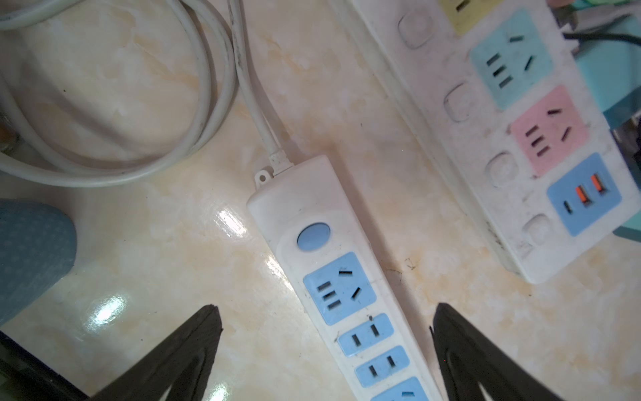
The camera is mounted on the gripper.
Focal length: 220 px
Ranked by vertical place in the image, with rank 1 nearest the top edge, which of the multicolour strip near (433,69) or the blue-socket power strip near (301,198) has the higher-numbered rank?
The blue-socket power strip.
In the camera image, the blue-socket power strip near (301,198) is present on which side of the multicolour strip near (433,69): right or left?
Left.
Discarding the one that sits lower in the picture, which of the blue-socket power strip near (301,198) or the multicolour strip near (433,69) is kept?
The multicolour strip.
If this photo were printed on thin paper and viewed through the back against a light, would the blue-socket power strip near (301,198) appear to the right or left of the multicolour strip near (433,69)?
Right.
